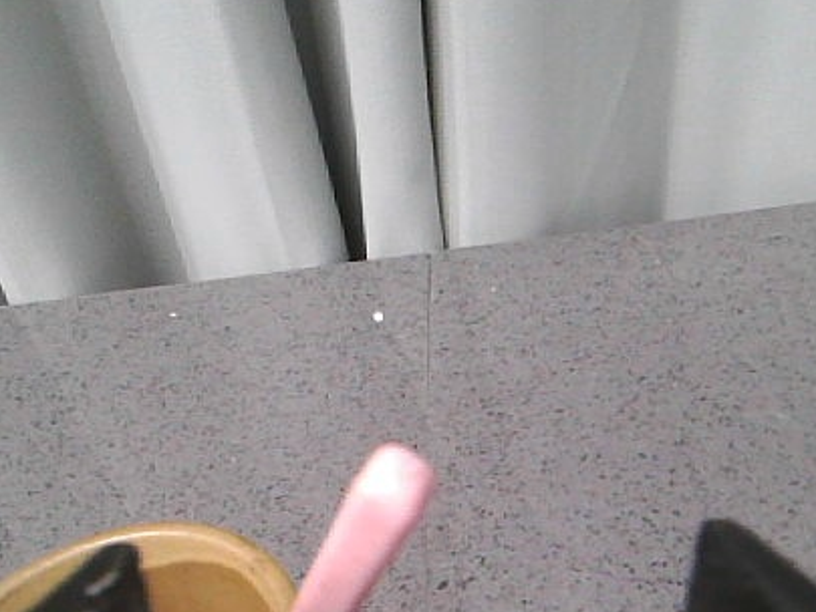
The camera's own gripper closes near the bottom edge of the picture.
| viewer distance to the pink chopstick | 102mm. |
| the pink chopstick lateral offset from jaws | Left: 6mm. |
| the pink chopstick vertical alignment error from the tool axis, hand camera | Up: 19mm. |
